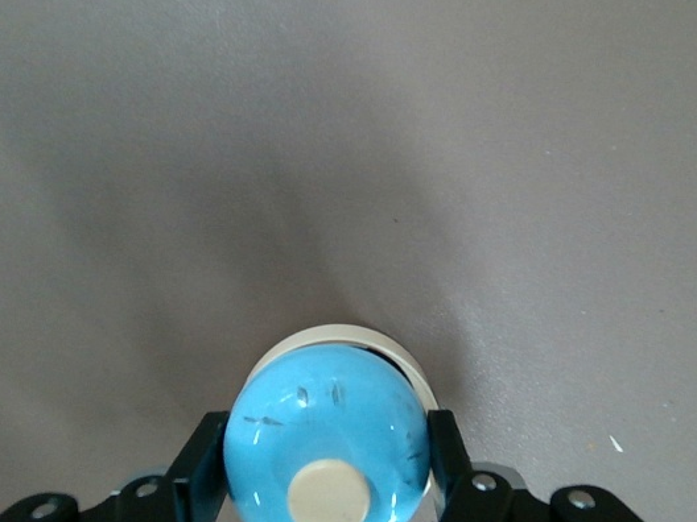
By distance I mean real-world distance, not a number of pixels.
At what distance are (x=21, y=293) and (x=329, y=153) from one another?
0.351 feet

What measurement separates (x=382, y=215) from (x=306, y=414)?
2.61 inches

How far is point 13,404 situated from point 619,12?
232 millimetres

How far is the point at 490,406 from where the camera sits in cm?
16.5

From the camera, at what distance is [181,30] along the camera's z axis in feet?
0.526

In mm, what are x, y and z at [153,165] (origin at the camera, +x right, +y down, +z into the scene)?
(-62, -30, 162)

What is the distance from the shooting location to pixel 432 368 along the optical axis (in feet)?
0.540

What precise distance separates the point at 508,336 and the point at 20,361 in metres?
0.156

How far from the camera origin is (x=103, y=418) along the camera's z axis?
165 mm

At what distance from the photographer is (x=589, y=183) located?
0.533 feet

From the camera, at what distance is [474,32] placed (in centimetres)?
16.0

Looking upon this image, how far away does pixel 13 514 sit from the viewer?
106 millimetres

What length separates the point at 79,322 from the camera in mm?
164

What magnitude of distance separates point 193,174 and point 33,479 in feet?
0.360

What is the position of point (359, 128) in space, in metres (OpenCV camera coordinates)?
(0.004, -0.042, 0.162)

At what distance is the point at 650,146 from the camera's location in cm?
16.2

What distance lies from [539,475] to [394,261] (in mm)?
85

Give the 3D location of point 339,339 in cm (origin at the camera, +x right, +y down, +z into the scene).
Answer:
(-0.3, 2.4, 15.6)
